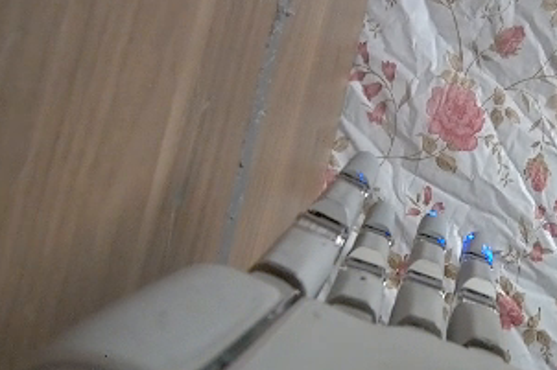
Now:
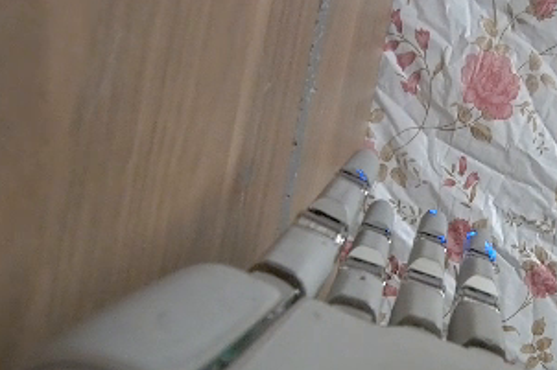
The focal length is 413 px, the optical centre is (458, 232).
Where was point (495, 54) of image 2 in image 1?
[460, 88]
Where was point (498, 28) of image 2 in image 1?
[464, 63]
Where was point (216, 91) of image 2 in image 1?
[140, 104]
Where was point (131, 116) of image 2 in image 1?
[25, 122]
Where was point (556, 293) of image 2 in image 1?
[521, 324]
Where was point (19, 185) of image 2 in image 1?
out of view
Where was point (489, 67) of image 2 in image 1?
[454, 100]
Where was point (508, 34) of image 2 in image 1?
[473, 69]
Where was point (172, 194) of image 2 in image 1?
[79, 208]
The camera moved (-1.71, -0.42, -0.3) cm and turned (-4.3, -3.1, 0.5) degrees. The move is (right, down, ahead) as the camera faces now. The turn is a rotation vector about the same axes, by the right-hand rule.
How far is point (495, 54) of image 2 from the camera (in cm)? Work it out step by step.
In image 1: (460, 88)
Lens distortion: small, but non-square pixels can throw off triangulation
Depth by eye ≈ 53.1 cm
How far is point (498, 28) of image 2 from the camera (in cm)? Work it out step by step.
In image 1: (464, 63)
Lens distortion: small, but non-square pixels can throw off triangulation
Depth by eye ≈ 53.0 cm
